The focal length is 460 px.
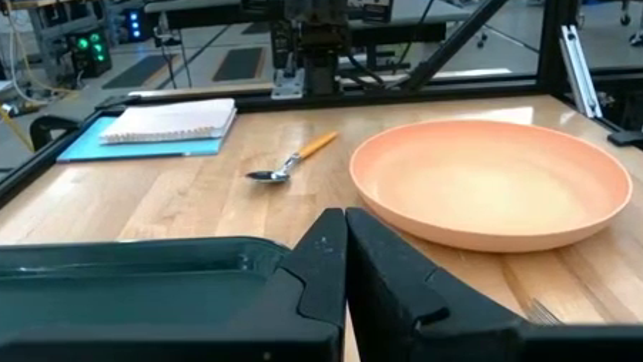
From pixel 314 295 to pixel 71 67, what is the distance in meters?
5.40

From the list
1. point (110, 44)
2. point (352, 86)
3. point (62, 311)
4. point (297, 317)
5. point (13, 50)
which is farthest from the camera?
point (110, 44)

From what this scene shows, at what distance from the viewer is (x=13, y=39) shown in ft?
14.04

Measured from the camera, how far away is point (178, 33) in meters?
1.14

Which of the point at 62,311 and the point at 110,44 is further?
the point at 110,44

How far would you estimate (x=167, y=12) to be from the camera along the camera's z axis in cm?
109.0

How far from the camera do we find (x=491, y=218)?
0.43 meters

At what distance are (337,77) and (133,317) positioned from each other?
0.52 m

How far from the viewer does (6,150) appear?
3.02m

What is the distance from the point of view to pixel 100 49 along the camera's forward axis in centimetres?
479.5

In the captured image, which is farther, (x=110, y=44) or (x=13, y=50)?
(x=110, y=44)

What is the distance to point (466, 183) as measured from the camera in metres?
0.50

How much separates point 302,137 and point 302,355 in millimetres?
611

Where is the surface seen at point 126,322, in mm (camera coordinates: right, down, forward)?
(-144, 104, 338)

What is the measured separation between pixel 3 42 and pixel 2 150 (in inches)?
81.78

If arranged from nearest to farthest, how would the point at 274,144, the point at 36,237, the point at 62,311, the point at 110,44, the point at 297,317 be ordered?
the point at 297,317
the point at 62,311
the point at 36,237
the point at 274,144
the point at 110,44

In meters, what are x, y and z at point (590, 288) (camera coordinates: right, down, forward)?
(0.196, 0.078, 0.347)

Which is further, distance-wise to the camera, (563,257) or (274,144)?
(274,144)

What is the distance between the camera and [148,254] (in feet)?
1.26

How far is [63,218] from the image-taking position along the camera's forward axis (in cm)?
47.9

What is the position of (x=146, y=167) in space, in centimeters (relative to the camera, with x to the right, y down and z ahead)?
(-22.5, -1.8, 58.2)

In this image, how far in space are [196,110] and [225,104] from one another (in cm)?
4.9

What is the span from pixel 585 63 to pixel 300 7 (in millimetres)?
436
